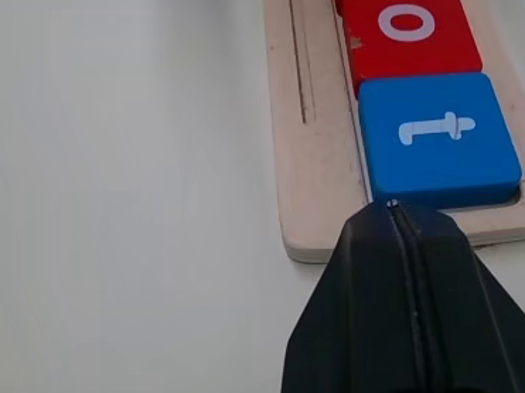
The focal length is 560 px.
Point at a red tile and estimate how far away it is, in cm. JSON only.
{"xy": [405, 33], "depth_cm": 14.4}
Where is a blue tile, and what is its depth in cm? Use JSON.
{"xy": [436, 139], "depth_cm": 12.5}
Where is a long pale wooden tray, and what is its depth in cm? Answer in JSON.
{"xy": [320, 167], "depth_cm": 13.0}
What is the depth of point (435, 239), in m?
0.073
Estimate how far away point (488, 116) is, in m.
0.129
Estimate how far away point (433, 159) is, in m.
0.122
